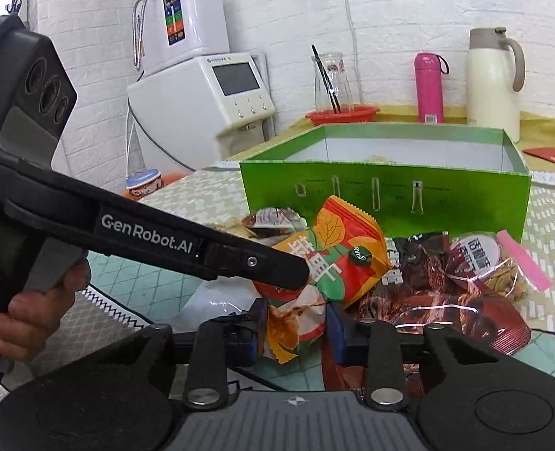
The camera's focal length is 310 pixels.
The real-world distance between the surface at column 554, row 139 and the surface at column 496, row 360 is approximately 77.5 cm.
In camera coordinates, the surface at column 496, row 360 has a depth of 5.9 cm.
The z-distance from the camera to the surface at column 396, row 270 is 18.8 cm.
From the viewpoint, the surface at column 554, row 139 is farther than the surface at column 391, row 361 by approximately 42.8 cm.
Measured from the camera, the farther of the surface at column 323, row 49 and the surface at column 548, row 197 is the surface at column 323, row 49.
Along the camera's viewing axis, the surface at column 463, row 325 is 13.1 cm out.
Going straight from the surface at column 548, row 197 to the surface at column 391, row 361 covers 36.9 cm.
